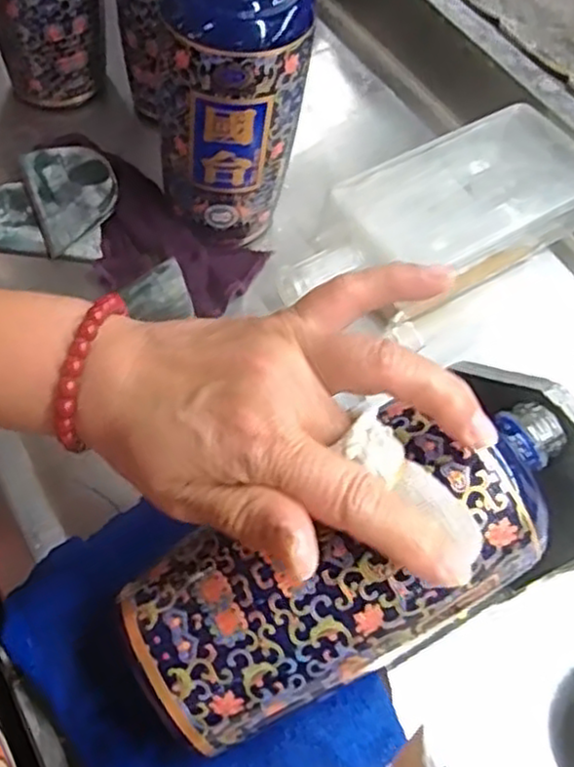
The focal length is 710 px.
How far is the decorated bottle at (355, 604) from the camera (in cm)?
28.3
